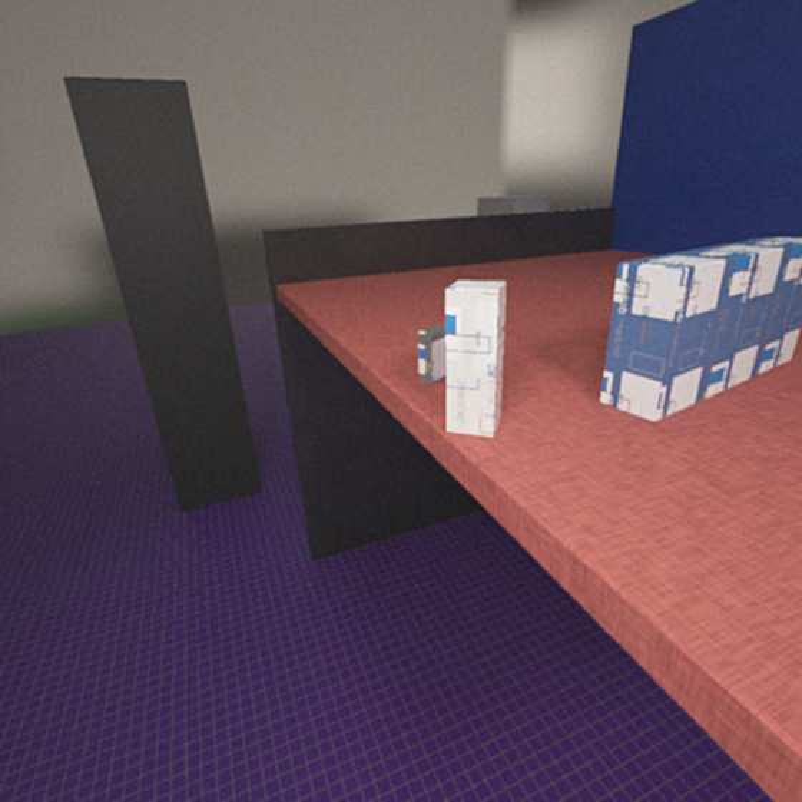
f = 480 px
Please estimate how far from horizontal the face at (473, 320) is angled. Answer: Around 90°.
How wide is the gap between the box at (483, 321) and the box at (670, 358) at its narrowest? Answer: Around 0.092 metres.
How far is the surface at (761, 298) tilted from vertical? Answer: Around 0°.
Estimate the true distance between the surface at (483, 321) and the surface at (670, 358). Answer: Around 0.144 metres.
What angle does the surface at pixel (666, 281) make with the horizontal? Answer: Around 90°.
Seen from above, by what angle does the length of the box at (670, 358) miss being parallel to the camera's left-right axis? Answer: Around 33°.
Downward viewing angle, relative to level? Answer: Around 23°.
